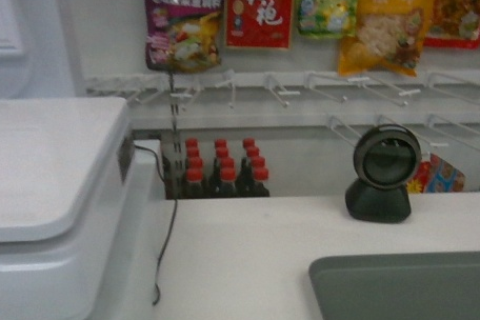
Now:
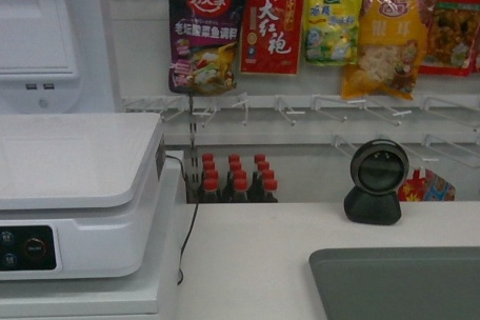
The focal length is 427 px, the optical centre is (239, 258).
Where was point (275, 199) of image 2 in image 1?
[266, 190]
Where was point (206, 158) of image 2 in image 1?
[190, 143]
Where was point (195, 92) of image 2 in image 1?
[175, 69]
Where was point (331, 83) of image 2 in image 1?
[326, 58]
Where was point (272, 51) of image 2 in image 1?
[260, 21]
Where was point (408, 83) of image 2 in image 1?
[412, 57]
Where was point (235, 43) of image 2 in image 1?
[219, 13]
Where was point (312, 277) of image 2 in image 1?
[312, 292]
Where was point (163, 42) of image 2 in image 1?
[138, 12]
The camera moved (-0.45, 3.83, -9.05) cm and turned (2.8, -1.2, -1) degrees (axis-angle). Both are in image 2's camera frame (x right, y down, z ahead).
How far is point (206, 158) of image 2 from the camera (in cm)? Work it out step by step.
Same point in image 1: (190, 143)
Lens distortion: small
Corrected for the turn = (190, 143) rotated by (-2.8, 1.2, 1) degrees = (201, 165)
Disparity in y = 165 − 158 = 7 px, too small to triangulate
Estimated depth ≈ 113.5 cm
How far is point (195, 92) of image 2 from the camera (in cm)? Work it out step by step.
Same point in image 1: (175, 69)
Lens distortion: small
Corrected for the turn = (175, 69) rotated by (-2.8, 1.2, 1) degrees = (188, 93)
Disparity in x = 188 − 195 = -7 px, too small to triangulate
Estimated depth ≈ 106.4 cm
